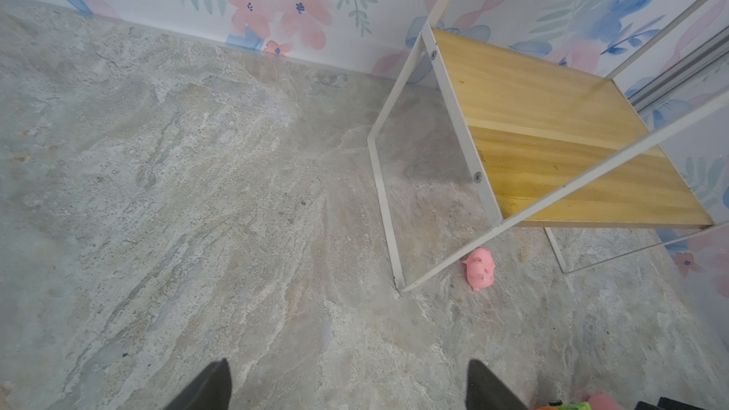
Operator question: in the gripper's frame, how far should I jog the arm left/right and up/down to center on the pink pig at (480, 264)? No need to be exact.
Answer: Right 17 cm, down 13 cm.
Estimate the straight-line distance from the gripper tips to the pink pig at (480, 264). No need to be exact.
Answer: Roughly 31 cm.
